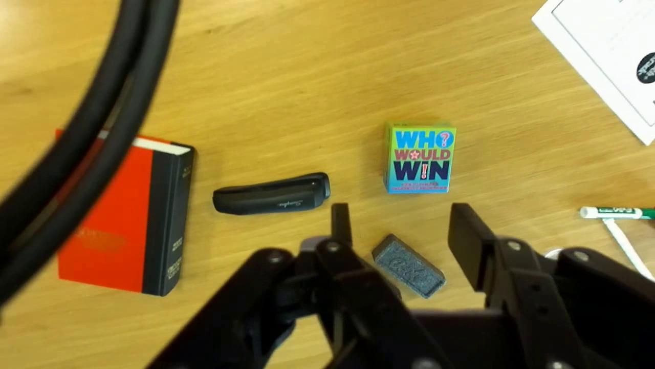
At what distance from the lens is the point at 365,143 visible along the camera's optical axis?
559 millimetres

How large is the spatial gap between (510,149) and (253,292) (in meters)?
0.562

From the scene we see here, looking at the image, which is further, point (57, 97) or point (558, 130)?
point (558, 130)

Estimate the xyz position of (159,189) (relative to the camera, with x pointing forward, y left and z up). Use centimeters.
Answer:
(51.6, 23.6, -0.5)

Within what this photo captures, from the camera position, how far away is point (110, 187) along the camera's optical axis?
0.514m

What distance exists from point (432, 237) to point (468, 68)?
10.63 inches

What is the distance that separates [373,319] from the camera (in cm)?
8.5

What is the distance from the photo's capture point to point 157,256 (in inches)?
21.80

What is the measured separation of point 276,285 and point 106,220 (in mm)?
519

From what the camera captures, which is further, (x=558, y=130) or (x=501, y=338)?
(x=558, y=130)

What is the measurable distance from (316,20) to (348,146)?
17.8 centimetres

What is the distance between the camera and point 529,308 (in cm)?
8.8

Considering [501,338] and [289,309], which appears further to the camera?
[289,309]

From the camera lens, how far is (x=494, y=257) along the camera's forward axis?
12.2 cm

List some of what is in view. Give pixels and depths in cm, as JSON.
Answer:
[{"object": "white paper", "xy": [609, 56], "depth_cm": 52.6}, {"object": "grey eraser", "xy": [409, 266], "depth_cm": 62.0}, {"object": "black stapler", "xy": [271, 194], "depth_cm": 53.6}, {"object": "marker", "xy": [613, 212], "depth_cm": 60.6}, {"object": "red book", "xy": [110, 216], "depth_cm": 52.9}, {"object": "colourful box", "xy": [420, 158], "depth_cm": 51.4}]

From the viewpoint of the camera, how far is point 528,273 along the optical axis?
10.3 cm

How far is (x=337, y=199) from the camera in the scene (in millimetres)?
592

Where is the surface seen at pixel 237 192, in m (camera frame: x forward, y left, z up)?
(0.545, 0.135, -0.010)
